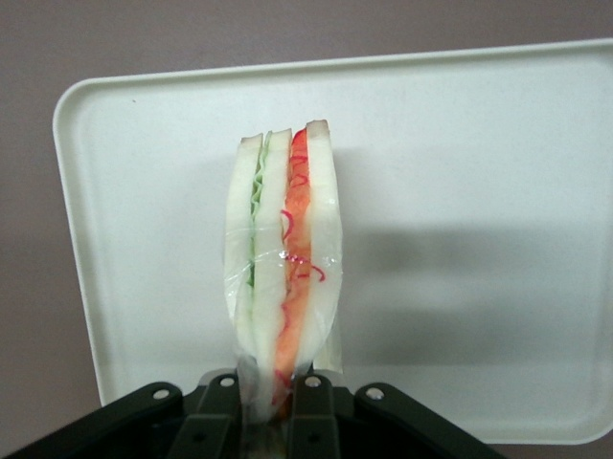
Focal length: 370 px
Prompt: How far from the camera would you say pixel 414,228 is?
Response: Pixel 414,228 is at a depth of 25.1 centimetres.

Prompt: How far away from the viewer does pixel 316,32 sit?
Response: Looking through the camera, pixel 316,32 is about 23.4 centimetres away.

Prompt: How far is pixel 331,182 from where the picture was taken?
Response: The range from the camera to pixel 331,182 is 15.1 centimetres.

